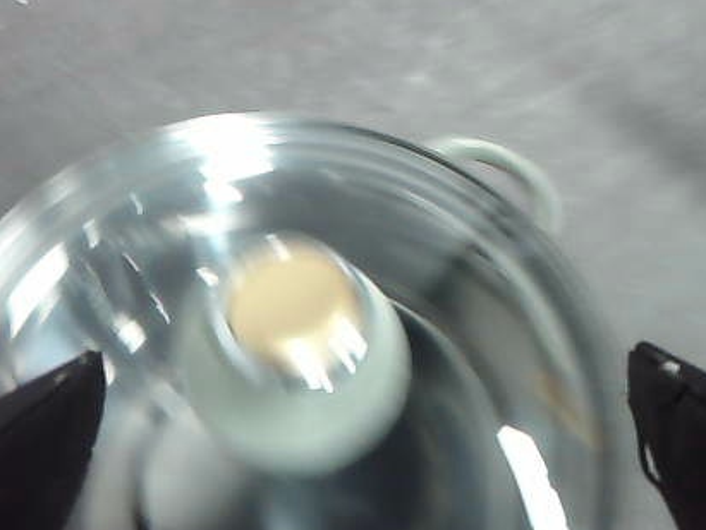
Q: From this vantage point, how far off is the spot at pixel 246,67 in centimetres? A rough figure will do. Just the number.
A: 55
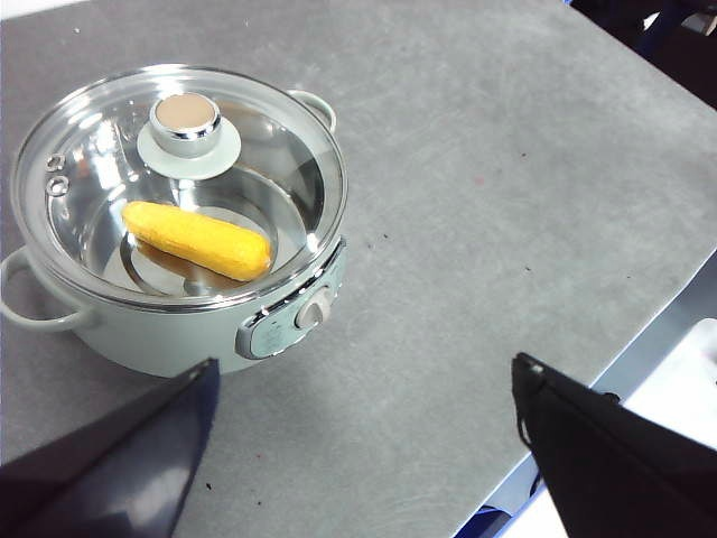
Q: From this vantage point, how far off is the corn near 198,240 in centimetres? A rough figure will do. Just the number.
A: 42
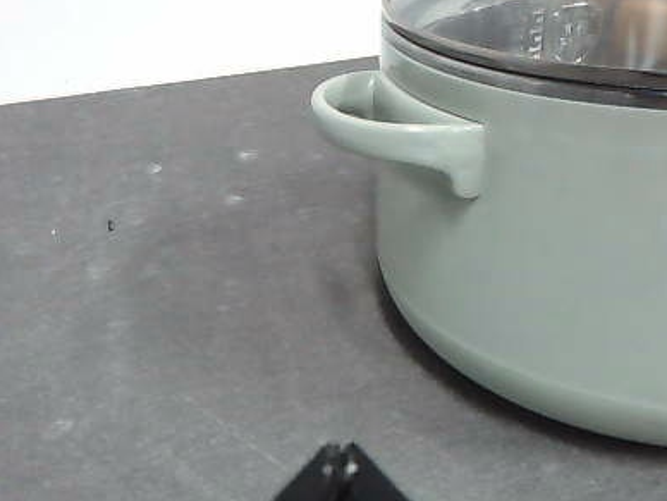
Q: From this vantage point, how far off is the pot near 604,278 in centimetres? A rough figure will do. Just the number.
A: 24
